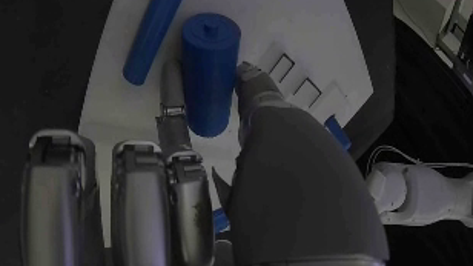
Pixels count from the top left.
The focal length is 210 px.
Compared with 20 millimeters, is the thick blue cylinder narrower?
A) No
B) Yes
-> A
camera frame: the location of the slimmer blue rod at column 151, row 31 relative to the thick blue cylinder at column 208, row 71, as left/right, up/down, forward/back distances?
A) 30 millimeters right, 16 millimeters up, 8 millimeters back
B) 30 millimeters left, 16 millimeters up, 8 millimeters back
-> B
